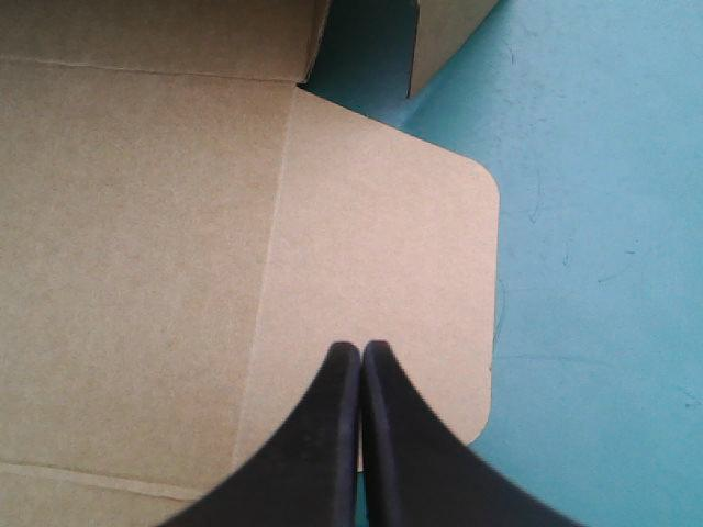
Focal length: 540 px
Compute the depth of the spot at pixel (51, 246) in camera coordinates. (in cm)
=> roughly 24.2 centimeters
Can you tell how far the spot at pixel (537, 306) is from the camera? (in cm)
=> roughly 23.0 centimeters
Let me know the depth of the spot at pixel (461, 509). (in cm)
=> roughly 6.2 centimeters
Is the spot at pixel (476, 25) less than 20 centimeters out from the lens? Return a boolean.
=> false
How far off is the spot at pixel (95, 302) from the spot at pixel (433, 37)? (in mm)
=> roughly 185 millimeters
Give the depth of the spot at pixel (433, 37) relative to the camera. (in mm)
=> roughly 235 millimeters
